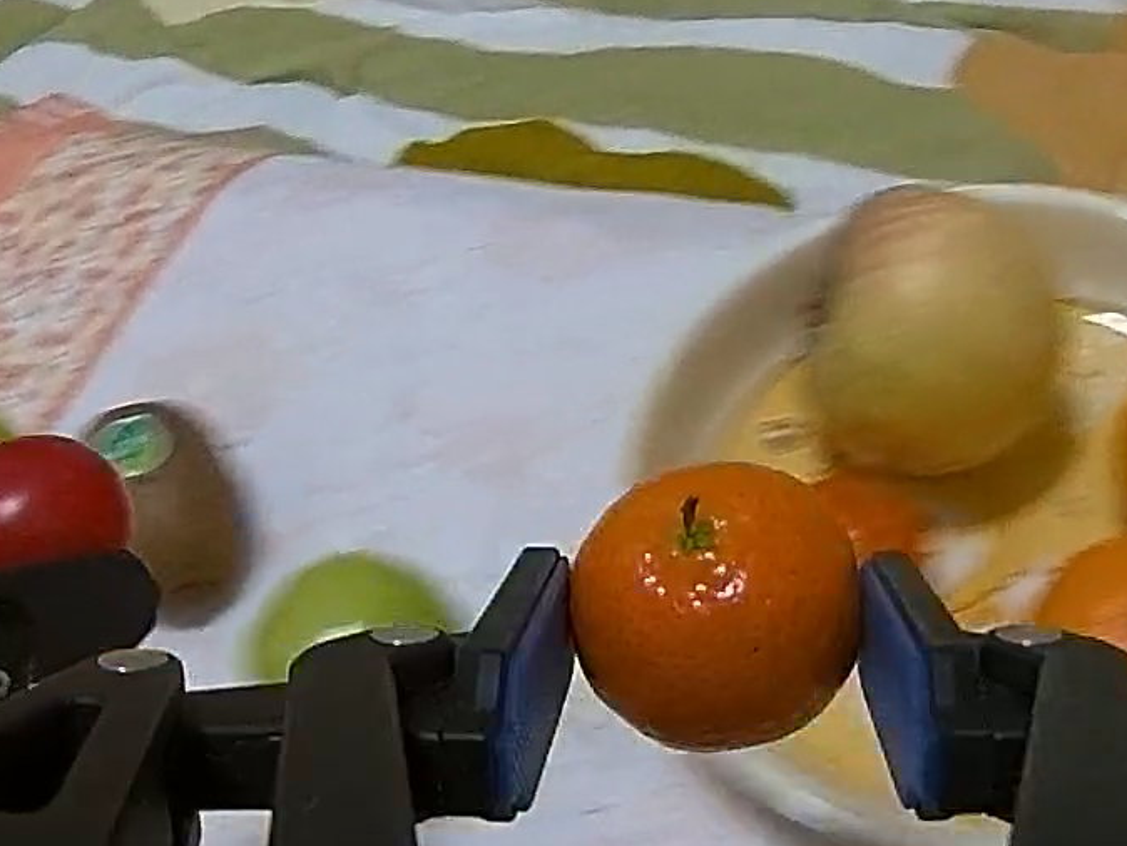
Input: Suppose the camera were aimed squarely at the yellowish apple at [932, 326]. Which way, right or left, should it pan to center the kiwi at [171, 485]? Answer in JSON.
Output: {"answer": "left"}
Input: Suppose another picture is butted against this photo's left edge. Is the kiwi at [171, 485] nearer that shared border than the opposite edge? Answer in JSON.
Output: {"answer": "yes"}
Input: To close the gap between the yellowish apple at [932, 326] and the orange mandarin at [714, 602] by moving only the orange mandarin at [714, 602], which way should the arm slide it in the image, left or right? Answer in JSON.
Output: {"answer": "right"}
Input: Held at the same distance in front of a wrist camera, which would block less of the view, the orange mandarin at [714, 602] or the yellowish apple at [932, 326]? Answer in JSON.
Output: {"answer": "the orange mandarin"}
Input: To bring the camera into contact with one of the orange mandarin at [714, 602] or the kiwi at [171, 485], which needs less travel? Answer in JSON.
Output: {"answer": "the orange mandarin"}
